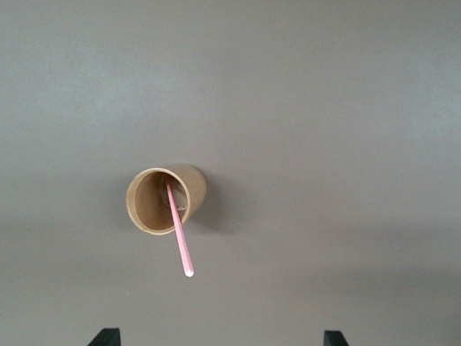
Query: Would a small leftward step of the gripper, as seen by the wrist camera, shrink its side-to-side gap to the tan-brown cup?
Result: yes
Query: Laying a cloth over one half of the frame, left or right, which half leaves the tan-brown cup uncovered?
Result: right
